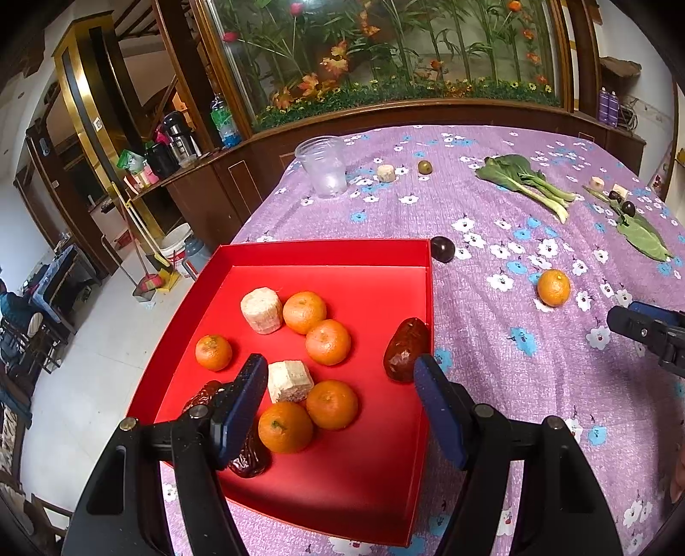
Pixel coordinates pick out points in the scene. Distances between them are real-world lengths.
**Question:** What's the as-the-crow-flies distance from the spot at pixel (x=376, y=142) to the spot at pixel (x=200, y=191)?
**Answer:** Roughly 121.6 cm.

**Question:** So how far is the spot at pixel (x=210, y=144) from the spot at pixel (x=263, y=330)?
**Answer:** Roughly 150.6 cm.

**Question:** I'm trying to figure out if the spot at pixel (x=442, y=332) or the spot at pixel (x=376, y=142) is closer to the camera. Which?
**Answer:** The spot at pixel (x=442, y=332).

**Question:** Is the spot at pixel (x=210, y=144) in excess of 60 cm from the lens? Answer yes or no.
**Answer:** Yes.

